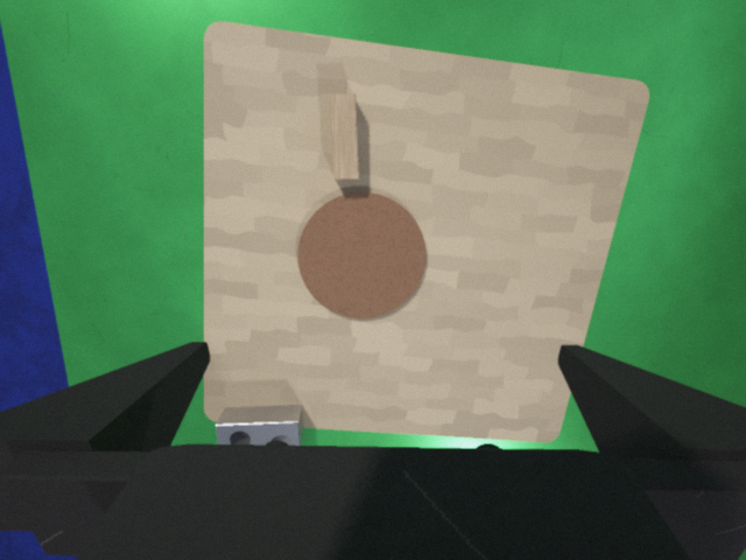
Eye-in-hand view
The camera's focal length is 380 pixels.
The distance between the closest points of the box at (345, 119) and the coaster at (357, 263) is 0.9 cm.
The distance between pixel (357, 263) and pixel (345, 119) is 10.0 cm.
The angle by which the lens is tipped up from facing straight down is 15°.
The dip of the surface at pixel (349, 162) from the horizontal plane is 0°.
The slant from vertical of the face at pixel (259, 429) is 89°.
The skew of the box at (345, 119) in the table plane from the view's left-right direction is 88°.
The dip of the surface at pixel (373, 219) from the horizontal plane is 0°.
